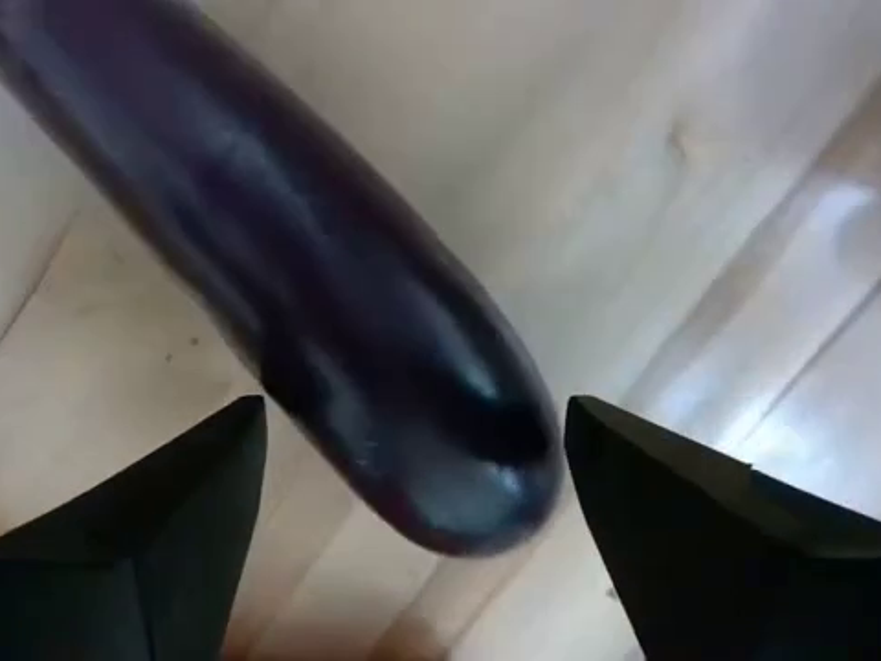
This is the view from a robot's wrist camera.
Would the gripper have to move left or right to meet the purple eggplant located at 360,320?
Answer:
Left
